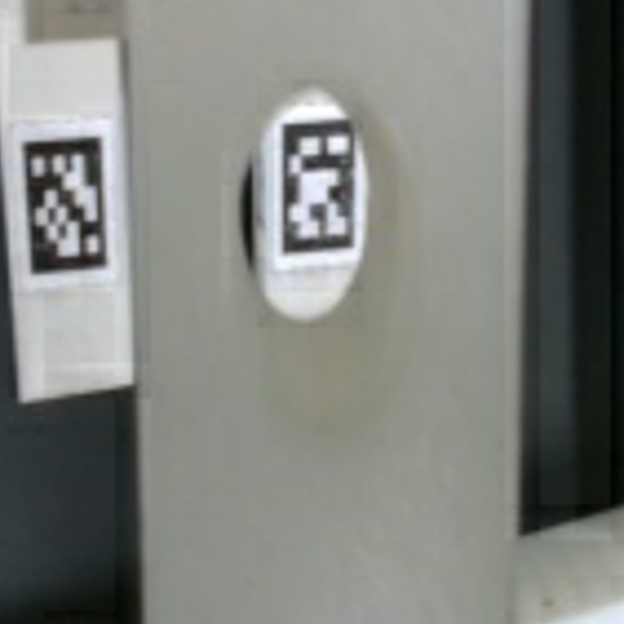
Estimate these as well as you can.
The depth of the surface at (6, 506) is 23 centimeters.
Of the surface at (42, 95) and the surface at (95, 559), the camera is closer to the surface at (42, 95).
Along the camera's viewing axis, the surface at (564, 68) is 22 centimeters out.
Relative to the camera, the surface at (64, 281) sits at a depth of 19 centimeters.
